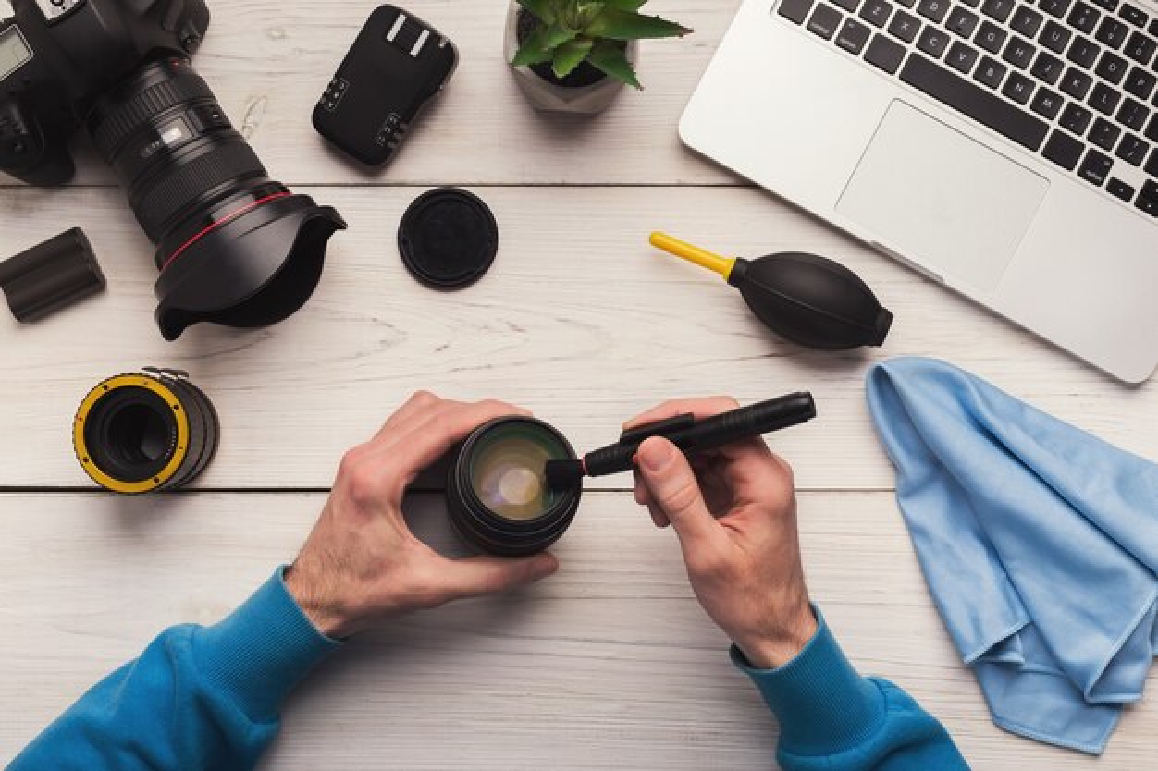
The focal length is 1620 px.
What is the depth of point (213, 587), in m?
0.961
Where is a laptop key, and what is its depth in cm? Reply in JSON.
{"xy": [975, 102], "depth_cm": 94.7}
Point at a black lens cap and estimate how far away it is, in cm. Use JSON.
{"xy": [448, 239], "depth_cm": 96.6}
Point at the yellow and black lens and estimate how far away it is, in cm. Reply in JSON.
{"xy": [145, 433], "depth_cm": 94.6}
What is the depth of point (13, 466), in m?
0.966
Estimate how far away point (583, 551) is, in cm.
96.2
